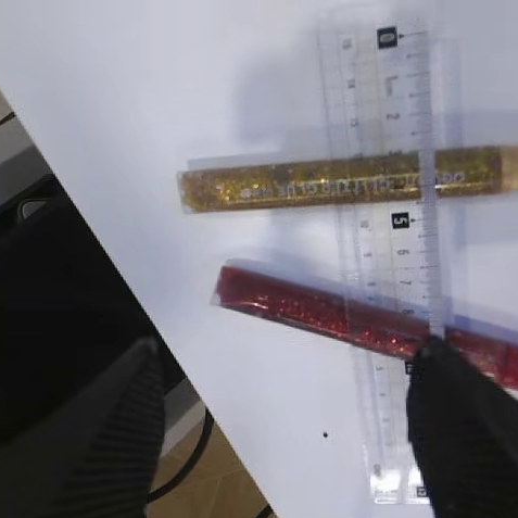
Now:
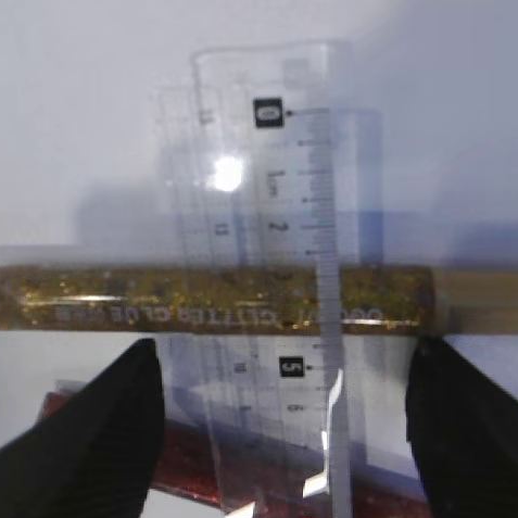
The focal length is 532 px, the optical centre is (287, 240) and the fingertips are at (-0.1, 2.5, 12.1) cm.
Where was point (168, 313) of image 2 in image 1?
[316, 187]
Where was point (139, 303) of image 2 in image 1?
[296, 182]
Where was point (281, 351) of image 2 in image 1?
[393, 210]
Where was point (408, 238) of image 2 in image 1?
[481, 128]
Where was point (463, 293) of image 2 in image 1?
out of view
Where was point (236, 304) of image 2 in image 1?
[362, 177]
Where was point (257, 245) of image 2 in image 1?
[378, 131]
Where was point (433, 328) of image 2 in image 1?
[501, 186]
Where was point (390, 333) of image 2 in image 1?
[471, 194]
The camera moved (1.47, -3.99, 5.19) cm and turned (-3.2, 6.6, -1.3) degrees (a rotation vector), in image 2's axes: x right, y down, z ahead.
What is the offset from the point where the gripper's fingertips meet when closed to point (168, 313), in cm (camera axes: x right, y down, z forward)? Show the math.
Same point in image 1: (316, 187)
Lens distortion: small
Without the rotation = (316, 187) rotated by (3.2, -6.6, 1.3) degrees = (256, 157)
Disparity in y = 157 − 313 = -156 px
Pixels from centre = 157 − 240 = -83 px
Depth = (focal length × move down − pixels from centre × move ahead) ÷ disparity = (532 × (-3.99) − (-83) × 5.19) ÷ (-156) = (-2122.68 − (-430.77)) ÷ (-156) = -1691.91 ÷ (-156) = 10.8 cm
Right of the camera = (x − centre x) × depth ÷ focal length = (168 − 287) × 10.8 ÷ 532 = -2.4 cm
Down from the camera = (y − centre y) × depth ÷ focal length = (313 − 240) × 10.8 ÷ 532 = 1.5 cm
From the fingertips = (right, down, depth) − fingertips = (-2.4, 1.5, 10.8) − (-0.1, 2.5, 12.1) = (-2.3, -1.0, -1.3) cm
Between the fingers? maybe
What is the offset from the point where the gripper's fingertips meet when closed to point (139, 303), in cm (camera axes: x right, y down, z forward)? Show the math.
Same point in image 1: (296, 182)
Lens distortion: small
Without the rotation = (296, 182) rotated by (3.2, -6.6, 1.3) degrees = (236, 151)
Disparity in y = 151 − 303 = -152 px
Pixels from centre = 151 − 240 = -89 px
Depth = (focal length × move down − pixels from centre × move ahead) ÷ disparity = (532 × (-3.99) − (-89) × 5.19) ÷ (-152) = (-2122.68 − (-461.91)) ÷ (-152) = -1660.77 ÷ (-152) = 10.9 cm
Right of the camera = (x − centre x) × depth ÷ focal length = (139 − 287) × 10.9 ÷ 532 = -3.0 cm
Down from the camera = (y − centre y) × depth ÷ focal length = (303 − 240) × 10.9 ÷ 532 = 1.3 cm
From the fingertips = (right, down, depth) − fingertips = (-3.0, 1.3, 10.9) − (-0.1, 2.5, 12.1) = (-2.9, -1.2, -1.2) cm
Between the fingers? maybe
